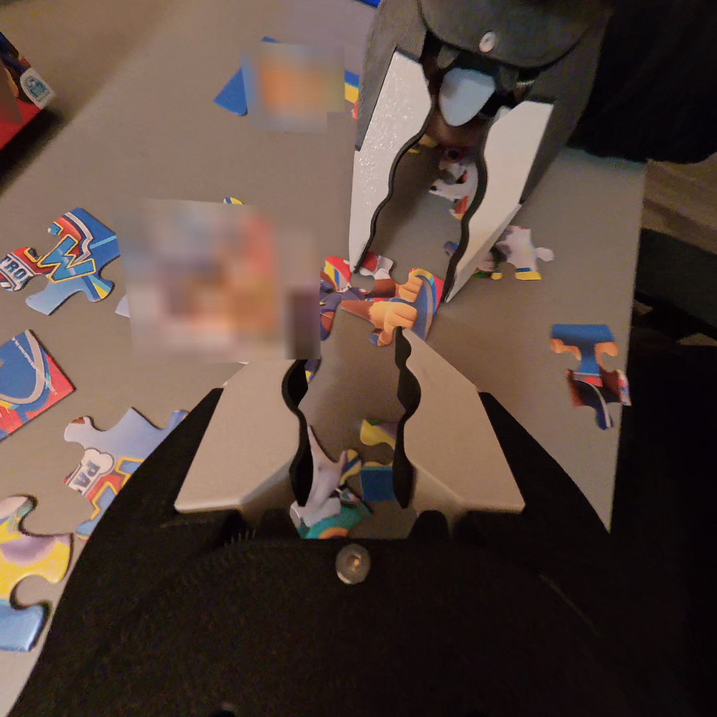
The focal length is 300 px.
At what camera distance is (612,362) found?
209 mm

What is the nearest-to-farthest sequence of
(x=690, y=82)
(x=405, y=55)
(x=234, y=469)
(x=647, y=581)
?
(x=234, y=469), (x=405, y=55), (x=647, y=581), (x=690, y=82)

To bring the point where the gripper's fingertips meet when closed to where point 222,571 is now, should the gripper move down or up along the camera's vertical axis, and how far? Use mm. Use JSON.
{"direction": "down", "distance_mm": 49}

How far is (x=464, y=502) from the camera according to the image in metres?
0.063

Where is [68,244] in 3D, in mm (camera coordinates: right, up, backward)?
(-172, 68, -179)

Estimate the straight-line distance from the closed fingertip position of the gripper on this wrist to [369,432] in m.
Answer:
0.061

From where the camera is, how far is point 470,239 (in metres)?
0.167

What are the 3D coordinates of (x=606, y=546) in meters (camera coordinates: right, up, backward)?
(0.047, -0.036, -0.057)

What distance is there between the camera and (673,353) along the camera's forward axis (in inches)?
10.25

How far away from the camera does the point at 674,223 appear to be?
1.288m

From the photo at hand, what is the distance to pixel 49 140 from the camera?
0.196m

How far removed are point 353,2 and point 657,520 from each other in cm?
47.7

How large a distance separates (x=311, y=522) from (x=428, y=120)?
20.7cm

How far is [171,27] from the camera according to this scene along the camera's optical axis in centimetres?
24.0

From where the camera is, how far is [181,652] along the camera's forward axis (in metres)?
0.041

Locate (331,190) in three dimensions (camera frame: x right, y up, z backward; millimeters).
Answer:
(-19, 122, -218)

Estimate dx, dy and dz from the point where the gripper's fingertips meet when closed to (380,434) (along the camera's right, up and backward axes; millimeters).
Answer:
(13, -58, -21)

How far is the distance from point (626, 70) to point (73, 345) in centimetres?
38.1

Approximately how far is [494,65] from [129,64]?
26.2 cm

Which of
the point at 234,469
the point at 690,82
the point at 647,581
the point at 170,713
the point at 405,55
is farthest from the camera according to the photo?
the point at 690,82

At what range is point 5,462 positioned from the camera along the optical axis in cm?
14.6

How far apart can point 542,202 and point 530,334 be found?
120 mm

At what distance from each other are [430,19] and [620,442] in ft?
0.839

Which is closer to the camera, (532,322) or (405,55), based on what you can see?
(405,55)

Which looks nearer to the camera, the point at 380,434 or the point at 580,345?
the point at 380,434

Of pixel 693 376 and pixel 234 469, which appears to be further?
pixel 693 376

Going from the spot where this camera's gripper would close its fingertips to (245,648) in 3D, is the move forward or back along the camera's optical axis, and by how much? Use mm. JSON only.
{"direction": "back", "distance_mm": 111}
